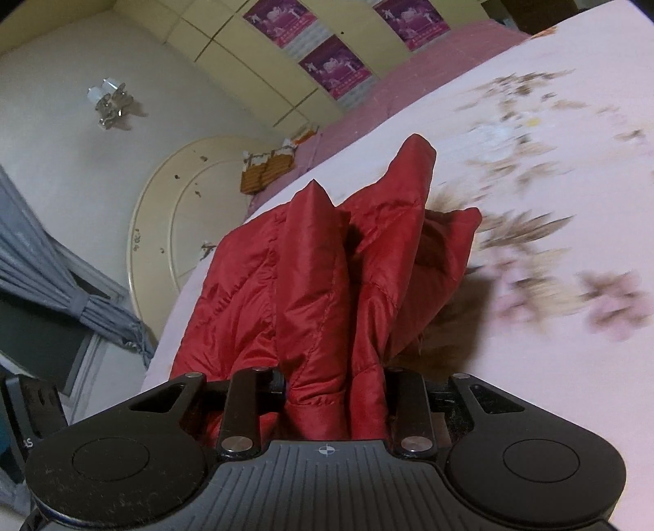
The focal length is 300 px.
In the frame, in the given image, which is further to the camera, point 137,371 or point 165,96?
point 165,96

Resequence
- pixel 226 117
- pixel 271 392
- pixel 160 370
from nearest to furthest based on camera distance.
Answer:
pixel 271 392 < pixel 160 370 < pixel 226 117

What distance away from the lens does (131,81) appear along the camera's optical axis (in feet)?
4.609

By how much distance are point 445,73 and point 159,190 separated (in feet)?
5.096

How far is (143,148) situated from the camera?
1.414 m

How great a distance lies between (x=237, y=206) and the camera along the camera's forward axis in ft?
5.827

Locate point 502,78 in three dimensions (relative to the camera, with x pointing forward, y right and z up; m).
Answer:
(0.384, 0.314, 0.366)

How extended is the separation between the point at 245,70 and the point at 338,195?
7.331ft

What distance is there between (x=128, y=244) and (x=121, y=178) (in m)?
0.435

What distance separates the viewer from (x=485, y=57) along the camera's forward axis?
930 mm

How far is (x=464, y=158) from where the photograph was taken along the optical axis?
36.2 cm

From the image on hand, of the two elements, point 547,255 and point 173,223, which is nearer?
point 547,255

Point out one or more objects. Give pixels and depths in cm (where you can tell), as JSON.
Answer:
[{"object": "jacket", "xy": [327, 278]}, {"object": "round headboard", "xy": [183, 212], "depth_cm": 146.7}]

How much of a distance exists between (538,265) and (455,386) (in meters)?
0.206

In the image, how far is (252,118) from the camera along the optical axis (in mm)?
2215

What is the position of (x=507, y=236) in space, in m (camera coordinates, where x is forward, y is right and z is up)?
(0.258, 0.176, 0.045)

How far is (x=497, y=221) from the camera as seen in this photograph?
276 millimetres

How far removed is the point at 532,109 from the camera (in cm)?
30.3
